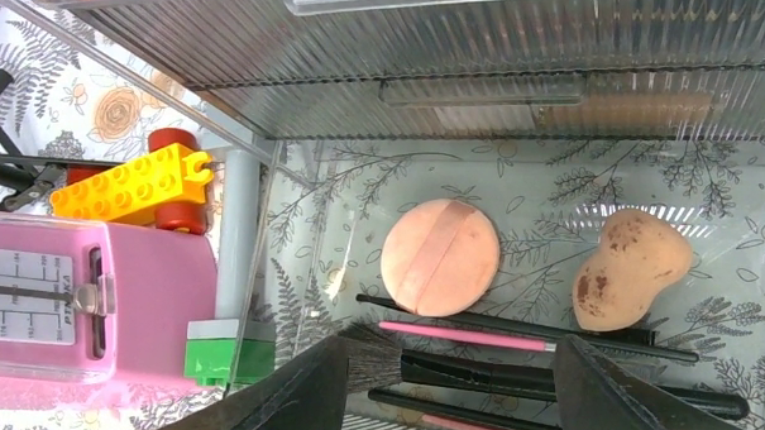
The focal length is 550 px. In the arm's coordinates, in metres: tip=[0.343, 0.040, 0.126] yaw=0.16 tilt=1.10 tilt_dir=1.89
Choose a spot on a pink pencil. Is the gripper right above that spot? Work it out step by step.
Pink pencil: at (501, 340)
Going straight down, the gripper lands at: (520, 365)
Gap right in the image ~ -0.009 m
Gap up in the image ~ 0.012 m
Image right, in the arm's axes = (cos(yaw), sin(yaw)) = (cos(0.16), sin(0.16)) = (0.987, 0.159)
Image up, in the arm's axes = (-sin(yaw), cos(yaw)) = (-0.159, 0.987)
Move = gap right * image right + gap up * image up = -0.009 * (0.987, 0.159) + 0.012 * (-0.159, 0.987) = (-0.011, 0.010) m
Target = tip + move = (0.343, 0.040) + (-0.011, 0.010) = (0.332, 0.050) m
Distance to move = sqrt((-0.011)**2 + 0.010**2) = 0.015 m
Lined up (within 0.02 m)? 0.015 < 0.02, so yes
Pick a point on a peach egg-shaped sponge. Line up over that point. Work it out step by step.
Peach egg-shaped sponge: at (441, 243)
Going straight down, the gripper lands at: (520, 365)
Gap right in the image ~ -0.035 m
Gap up in the image ~ 0.058 m
Image right, in the arm's axes = (cos(yaw), sin(yaw)) = (cos(0.16), sin(0.16)) = (0.987, 0.159)
Image up, in the arm's axes = (-sin(yaw), cos(yaw)) = (-0.159, 0.987)
Move = gap right * image right + gap up * image up = -0.035 * (0.987, 0.159) + 0.058 * (-0.159, 0.987) = (-0.044, 0.052) m
Target = tip + move = (0.343, 0.040) + (-0.044, 0.052) = (0.299, 0.092) m
Distance to move = sqrt((-0.044)**2 + 0.052**2) = 0.068 m
Lined up already (within 0.02 m)? 0.068 >= 0.02, so no
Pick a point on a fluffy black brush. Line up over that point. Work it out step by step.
Fluffy black brush: at (374, 353)
Going straight down, the gripper lands at: (520, 365)
Gap right in the image ~ -0.069 m
Gap up in the image ~ 0.006 m
Image right, in the arm's axes = (cos(yaw), sin(yaw)) = (cos(0.16), sin(0.16)) = (0.987, 0.159)
Image up, in the arm's axes = (-sin(yaw), cos(yaw)) = (-0.159, 0.987)
Move = gap right * image right + gap up * image up = -0.069 * (0.987, 0.159) + 0.006 * (-0.159, 0.987) = (-0.069, -0.005) m
Target = tip + move = (0.343, 0.040) + (-0.069, -0.005) = (0.274, 0.035) m
Distance to move = sqrt((-0.069)**2 + (-0.005)**2) = 0.069 m
Lined up already (within 0.02 m)? 0.069 >= 0.02, so no
